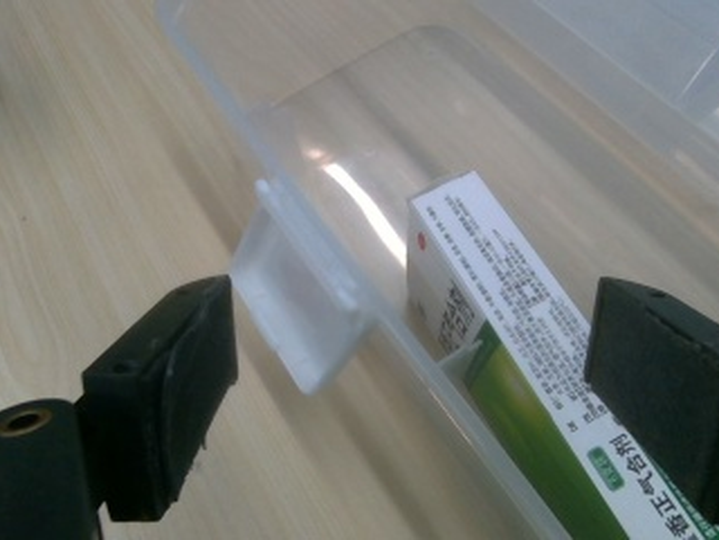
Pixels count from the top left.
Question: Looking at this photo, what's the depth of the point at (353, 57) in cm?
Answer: 33.5

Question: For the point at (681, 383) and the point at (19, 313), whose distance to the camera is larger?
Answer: point at (19, 313)

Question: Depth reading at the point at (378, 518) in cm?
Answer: 21.9

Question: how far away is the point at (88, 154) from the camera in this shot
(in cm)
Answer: 32.0

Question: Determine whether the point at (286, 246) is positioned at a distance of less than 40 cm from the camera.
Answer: Yes.

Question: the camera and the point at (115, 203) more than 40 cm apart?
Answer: No.

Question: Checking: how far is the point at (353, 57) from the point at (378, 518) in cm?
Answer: 28.3

